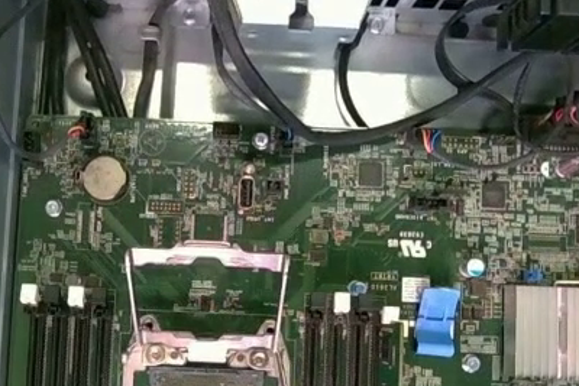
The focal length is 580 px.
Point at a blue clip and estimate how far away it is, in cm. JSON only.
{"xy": [434, 334], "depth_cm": 25.9}
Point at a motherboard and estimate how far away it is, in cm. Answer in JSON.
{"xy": [469, 312], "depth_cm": 26.3}
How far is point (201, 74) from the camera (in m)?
0.285
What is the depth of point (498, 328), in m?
0.263
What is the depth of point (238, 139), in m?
0.268
